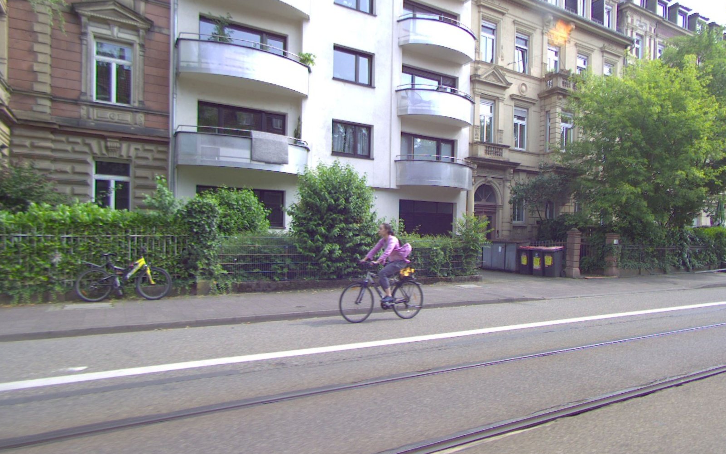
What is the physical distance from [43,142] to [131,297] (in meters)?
7.27

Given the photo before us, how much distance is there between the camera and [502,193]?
2260 cm

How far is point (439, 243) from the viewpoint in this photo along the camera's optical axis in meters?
13.7

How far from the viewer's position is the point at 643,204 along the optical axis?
725 inches

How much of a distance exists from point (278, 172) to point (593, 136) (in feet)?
41.9

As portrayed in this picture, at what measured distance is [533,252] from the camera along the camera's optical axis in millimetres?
16878

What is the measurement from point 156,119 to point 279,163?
13.8ft

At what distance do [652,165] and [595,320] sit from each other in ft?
44.5

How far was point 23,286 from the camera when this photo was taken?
8.57 metres

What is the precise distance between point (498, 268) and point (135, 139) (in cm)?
1391

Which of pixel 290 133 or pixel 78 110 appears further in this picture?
pixel 290 133

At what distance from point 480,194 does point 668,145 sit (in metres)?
8.29

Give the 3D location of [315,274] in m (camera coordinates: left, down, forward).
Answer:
(1.24, 1.19, 11.67)

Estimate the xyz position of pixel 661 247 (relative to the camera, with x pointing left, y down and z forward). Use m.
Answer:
(-13.44, 0.88, 19.71)

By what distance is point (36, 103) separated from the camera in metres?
13.4

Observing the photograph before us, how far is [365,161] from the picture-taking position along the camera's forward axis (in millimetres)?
18567

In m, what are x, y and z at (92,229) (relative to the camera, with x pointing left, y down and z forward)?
(5.48, 0.07, 9.17)

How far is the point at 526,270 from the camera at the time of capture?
17257mm

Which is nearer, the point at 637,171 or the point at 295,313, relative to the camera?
the point at 295,313

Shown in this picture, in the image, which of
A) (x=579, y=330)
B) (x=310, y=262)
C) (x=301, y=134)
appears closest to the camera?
(x=579, y=330)

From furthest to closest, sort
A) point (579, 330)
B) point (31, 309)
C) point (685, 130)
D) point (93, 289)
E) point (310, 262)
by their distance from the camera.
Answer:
point (685, 130) > point (310, 262) > point (93, 289) > point (31, 309) > point (579, 330)

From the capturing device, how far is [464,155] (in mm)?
21258

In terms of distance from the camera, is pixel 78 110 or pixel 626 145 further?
pixel 626 145
